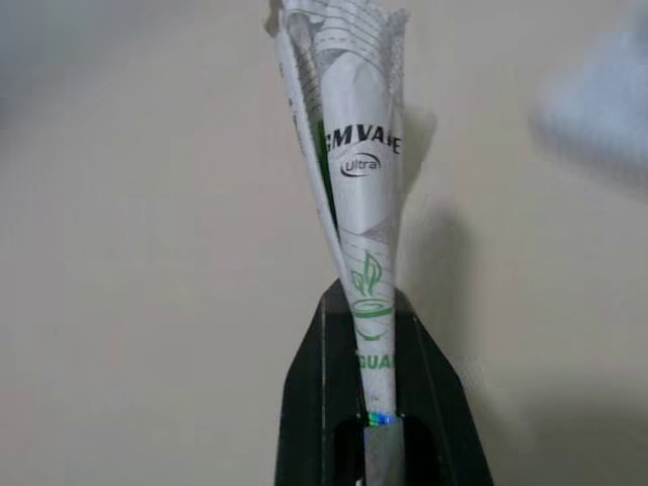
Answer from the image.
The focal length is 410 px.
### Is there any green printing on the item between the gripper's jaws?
Yes, it has a green leaf-and-cup design and green lettering.

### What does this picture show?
A dark gripper holds a crumpled, printed white wrapper above a plain pale surface, with a blurry whitish item off to the right.

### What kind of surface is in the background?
A plain, cream-colored surface

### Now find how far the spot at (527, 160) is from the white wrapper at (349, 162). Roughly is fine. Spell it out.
Thirteen centimetres.

